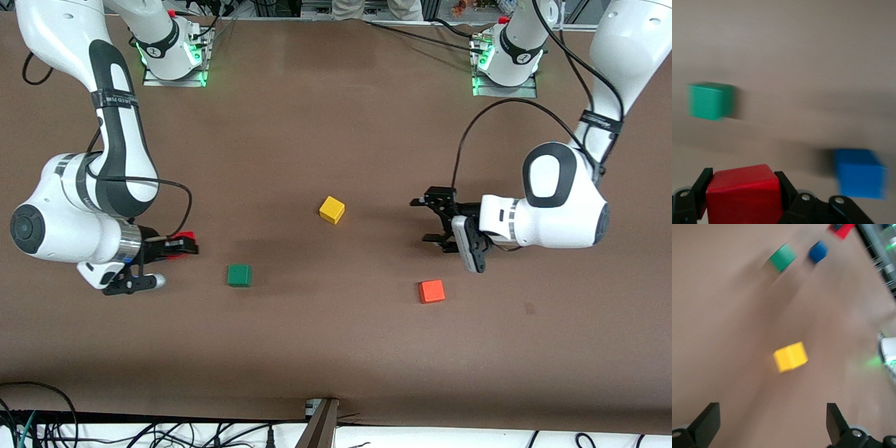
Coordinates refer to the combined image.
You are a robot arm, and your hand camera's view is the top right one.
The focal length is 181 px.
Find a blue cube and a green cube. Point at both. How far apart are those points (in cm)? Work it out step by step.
Blue cube: pixel (859, 172), depth ~ 22.5 cm
Green cube: pixel (710, 100), depth ~ 25.2 cm
Gap in the image plane ~ 21.5 cm
Depth gap = 25.2 - 22.5 = 2.7 cm
Total distance = sqrt(gap in the image plane**2 + depth gap**2) = sqrt(21.5**2 + 2.7**2) = 21.7 cm
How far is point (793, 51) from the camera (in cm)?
25.6
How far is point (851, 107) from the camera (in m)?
0.253
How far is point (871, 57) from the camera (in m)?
0.232
